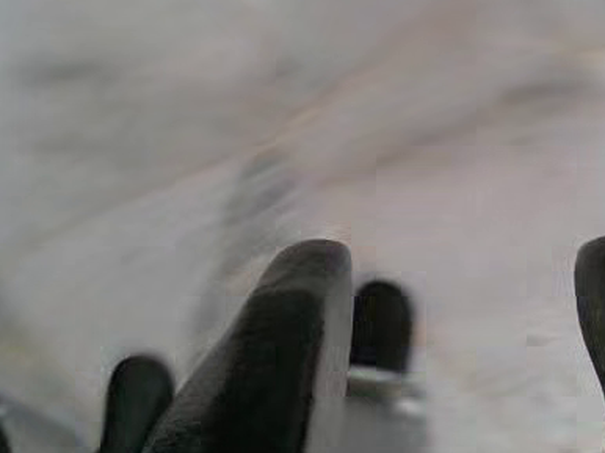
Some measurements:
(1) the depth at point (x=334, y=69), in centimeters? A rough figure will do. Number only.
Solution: 66
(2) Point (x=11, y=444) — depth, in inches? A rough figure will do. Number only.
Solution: 14
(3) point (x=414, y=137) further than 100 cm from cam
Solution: No.
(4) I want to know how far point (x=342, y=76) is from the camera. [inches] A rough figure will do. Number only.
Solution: 26
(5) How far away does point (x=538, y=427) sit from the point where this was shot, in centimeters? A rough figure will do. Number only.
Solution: 58
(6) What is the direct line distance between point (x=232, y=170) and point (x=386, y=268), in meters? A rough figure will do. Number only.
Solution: 0.19
